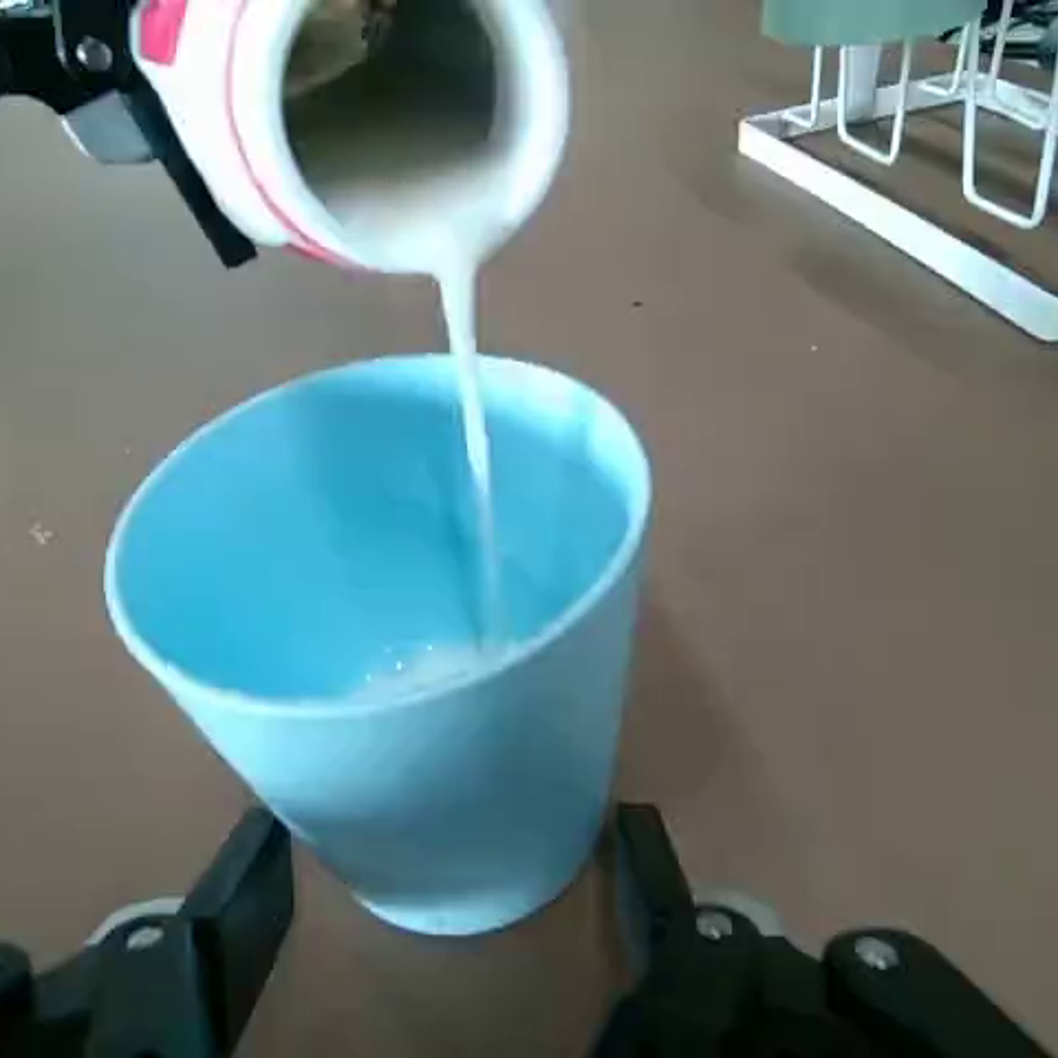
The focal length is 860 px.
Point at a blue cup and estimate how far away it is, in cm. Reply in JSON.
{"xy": [294, 578], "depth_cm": 15.5}
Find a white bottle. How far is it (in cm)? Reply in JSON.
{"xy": [437, 144], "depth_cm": 12.2}
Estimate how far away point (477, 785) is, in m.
0.111
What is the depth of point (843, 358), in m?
0.281
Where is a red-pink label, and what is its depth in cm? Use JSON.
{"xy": [157, 42], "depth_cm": 12.4}
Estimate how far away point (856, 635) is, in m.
0.195
